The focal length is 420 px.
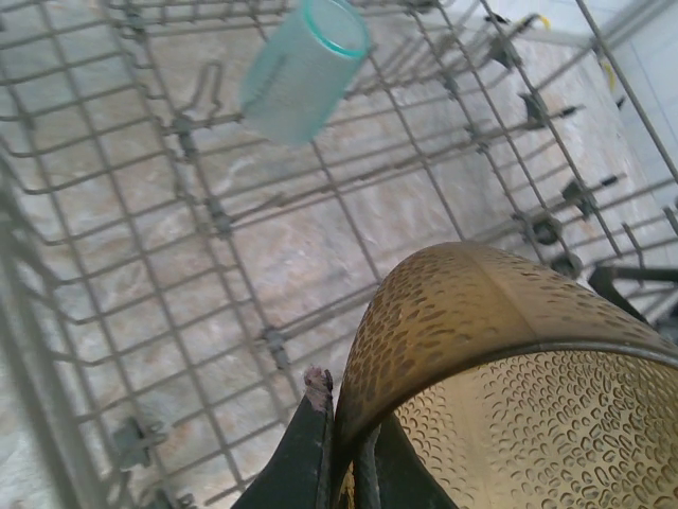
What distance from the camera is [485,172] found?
1.656ft

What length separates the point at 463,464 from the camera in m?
0.12

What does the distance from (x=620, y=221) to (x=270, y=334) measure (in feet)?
1.71

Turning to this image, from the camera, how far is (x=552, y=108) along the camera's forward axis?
0.60 m

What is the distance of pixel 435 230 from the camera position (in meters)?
0.45

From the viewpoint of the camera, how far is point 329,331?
1.223 ft

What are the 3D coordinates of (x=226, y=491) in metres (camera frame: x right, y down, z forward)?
(-0.083, 0.174, 0.305)

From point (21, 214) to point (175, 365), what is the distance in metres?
0.16

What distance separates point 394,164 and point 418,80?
13.3 centimetres

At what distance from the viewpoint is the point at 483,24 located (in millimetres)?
609

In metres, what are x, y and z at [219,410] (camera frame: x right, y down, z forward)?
(-0.092, 0.120, 0.321)

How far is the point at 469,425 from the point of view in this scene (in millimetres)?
126

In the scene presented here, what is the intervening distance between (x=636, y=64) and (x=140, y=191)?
2.655ft

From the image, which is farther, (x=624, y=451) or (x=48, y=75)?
(x=48, y=75)

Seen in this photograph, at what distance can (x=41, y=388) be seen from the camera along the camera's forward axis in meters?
0.28

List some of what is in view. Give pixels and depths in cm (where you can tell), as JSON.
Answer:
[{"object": "tines", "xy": [302, 69], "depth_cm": 28.8}, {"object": "amber cup", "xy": [509, 361]}]

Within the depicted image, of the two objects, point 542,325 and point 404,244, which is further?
point 404,244

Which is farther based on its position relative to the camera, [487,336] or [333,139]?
[333,139]
